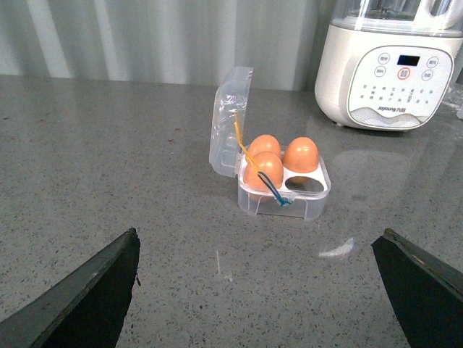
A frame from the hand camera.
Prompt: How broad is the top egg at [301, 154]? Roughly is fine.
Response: Approx. 4 cm.

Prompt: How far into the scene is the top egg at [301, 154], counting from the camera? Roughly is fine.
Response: Approx. 33 cm.

